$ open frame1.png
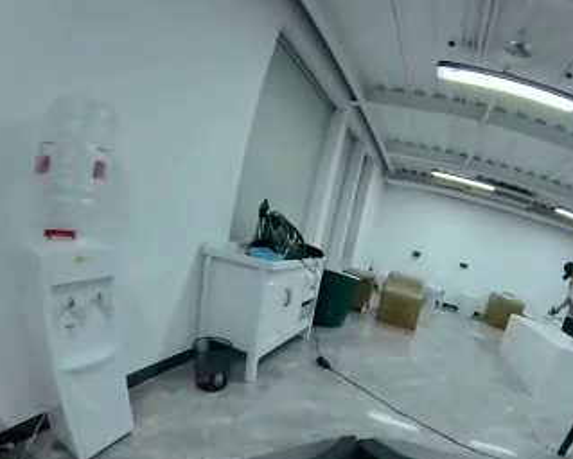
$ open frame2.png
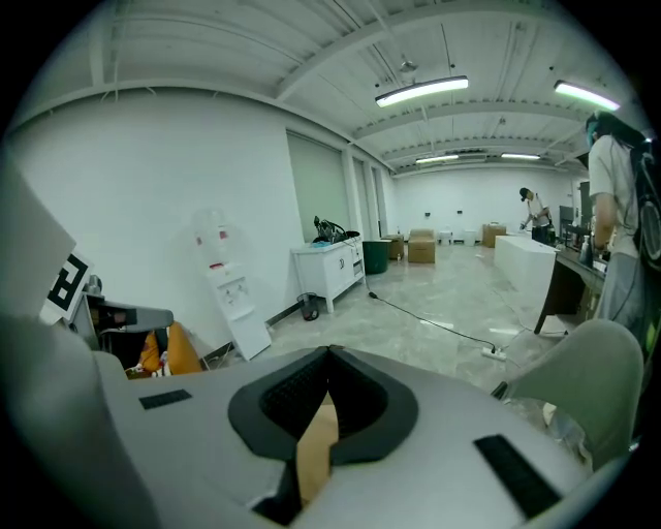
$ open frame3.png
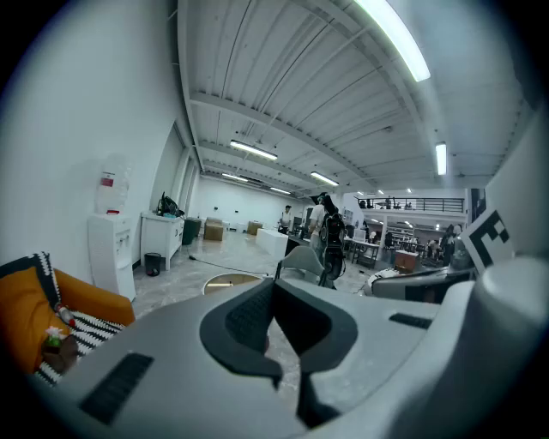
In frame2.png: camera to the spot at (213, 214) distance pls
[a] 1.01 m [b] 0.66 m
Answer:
[a]
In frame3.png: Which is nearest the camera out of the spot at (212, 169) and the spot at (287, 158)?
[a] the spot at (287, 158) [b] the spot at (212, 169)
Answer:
[a]
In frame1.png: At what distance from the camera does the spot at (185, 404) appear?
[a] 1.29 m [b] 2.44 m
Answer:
[a]
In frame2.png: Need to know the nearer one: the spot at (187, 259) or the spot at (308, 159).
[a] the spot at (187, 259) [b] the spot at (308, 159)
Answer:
[a]
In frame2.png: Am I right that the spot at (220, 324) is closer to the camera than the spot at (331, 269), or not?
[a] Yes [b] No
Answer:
[a]
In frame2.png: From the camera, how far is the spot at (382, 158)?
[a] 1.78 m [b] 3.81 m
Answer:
[b]
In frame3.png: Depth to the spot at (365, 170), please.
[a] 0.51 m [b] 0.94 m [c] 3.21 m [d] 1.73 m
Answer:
[c]
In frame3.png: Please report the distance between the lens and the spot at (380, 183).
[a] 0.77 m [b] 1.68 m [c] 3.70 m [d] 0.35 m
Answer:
[c]
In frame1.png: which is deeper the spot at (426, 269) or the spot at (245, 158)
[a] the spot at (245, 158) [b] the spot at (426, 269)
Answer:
[b]
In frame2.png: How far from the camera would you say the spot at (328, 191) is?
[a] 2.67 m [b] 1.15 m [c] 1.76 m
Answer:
[a]
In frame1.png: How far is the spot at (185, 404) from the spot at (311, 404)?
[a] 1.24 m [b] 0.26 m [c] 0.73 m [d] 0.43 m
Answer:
[c]
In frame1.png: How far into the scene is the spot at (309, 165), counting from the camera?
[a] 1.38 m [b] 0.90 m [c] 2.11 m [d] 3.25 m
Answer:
[d]
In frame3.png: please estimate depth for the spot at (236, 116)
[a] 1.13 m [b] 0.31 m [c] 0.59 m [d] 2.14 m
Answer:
[d]
